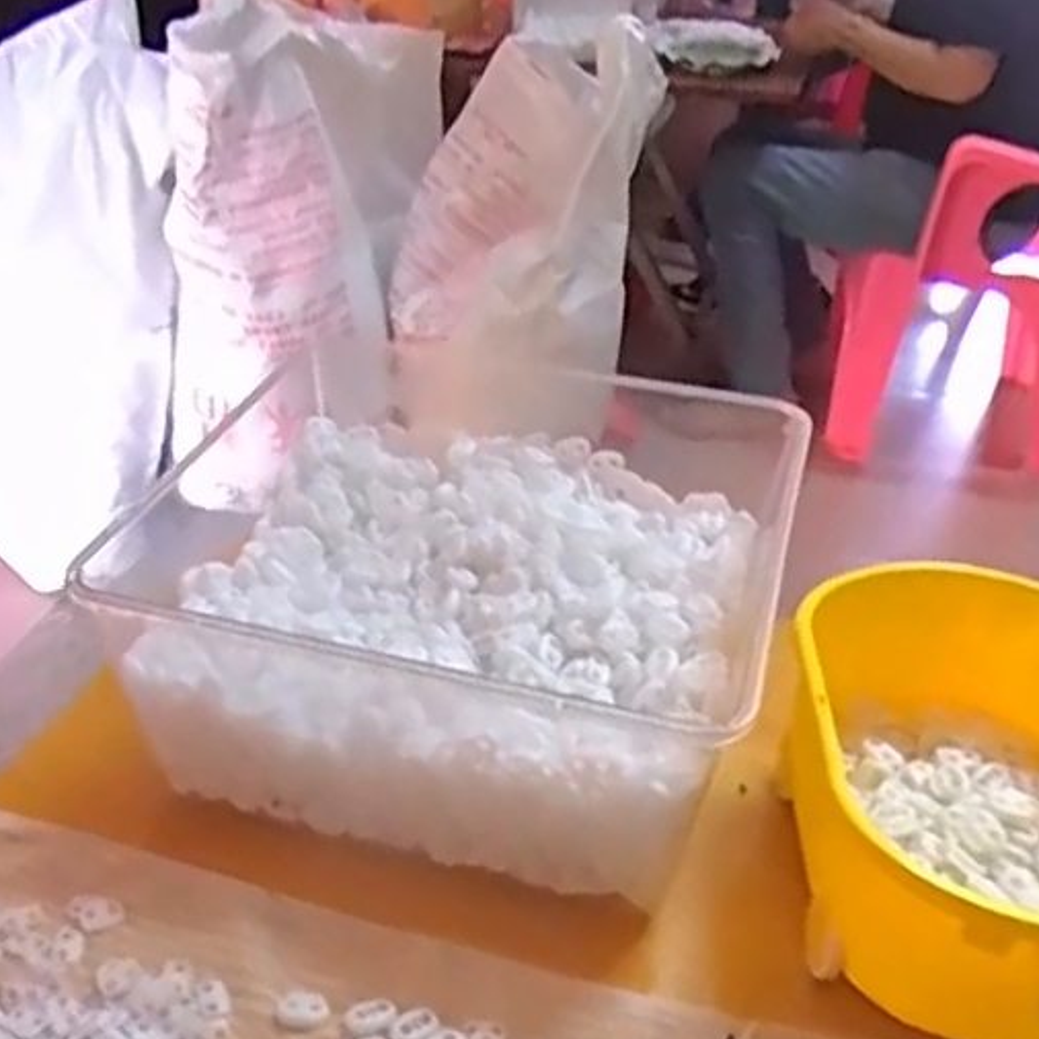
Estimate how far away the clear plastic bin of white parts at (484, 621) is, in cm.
62.7
